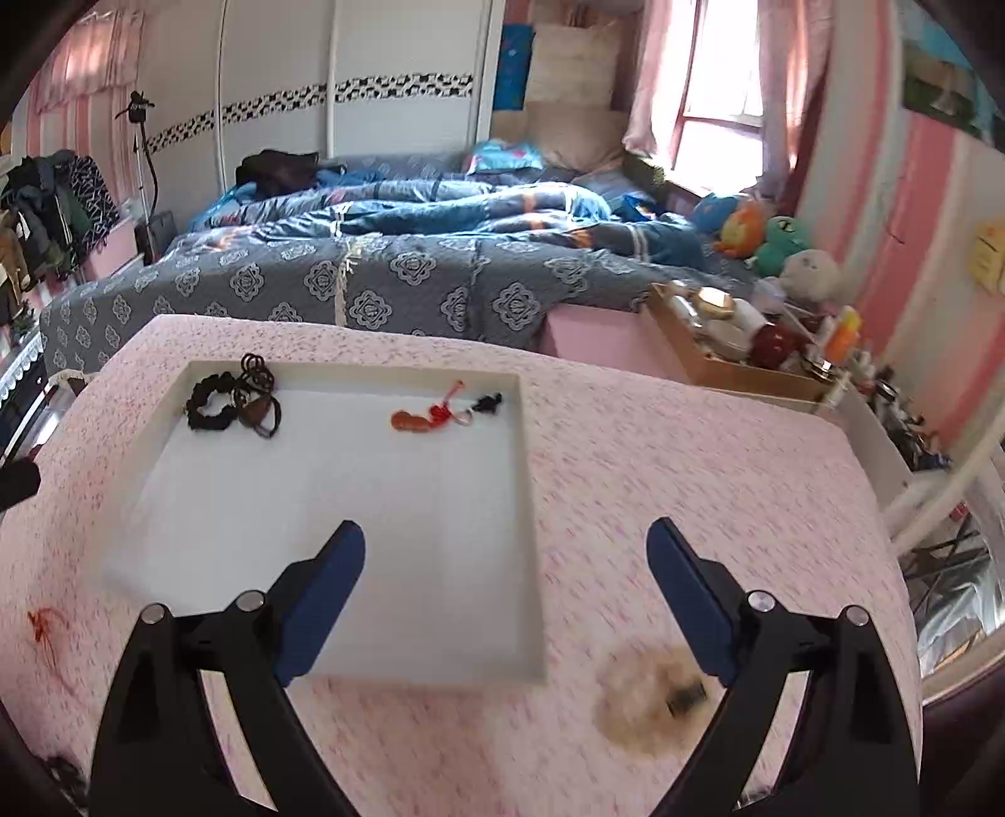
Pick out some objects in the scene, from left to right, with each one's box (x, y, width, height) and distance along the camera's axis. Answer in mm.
- white tray: [94, 361, 451, 324]; 219 mm
- blue blanket: [177, 180, 528, 90]; 1191 mm
- pink box: [539, 305, 148, 77]; 625 mm
- cardboard box: [644, 283, 186, 119]; 480 mm
- orange plush toy: [713, 200, 54, 59]; 947 mm
- green plush toy: [753, 216, 58, 61]; 795 mm
- white plush toy: [780, 249, 62, 54]; 688 mm

